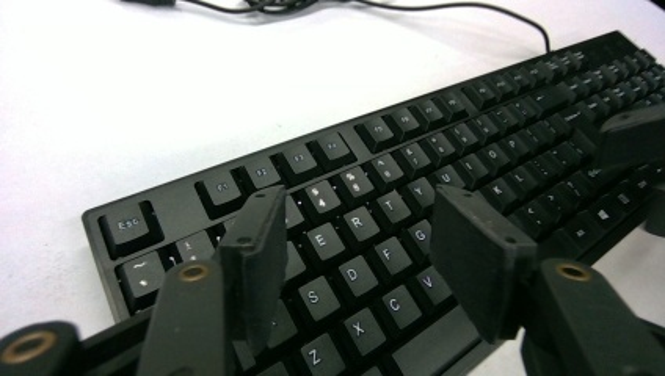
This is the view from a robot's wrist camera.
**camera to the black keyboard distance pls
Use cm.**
13.6 cm.

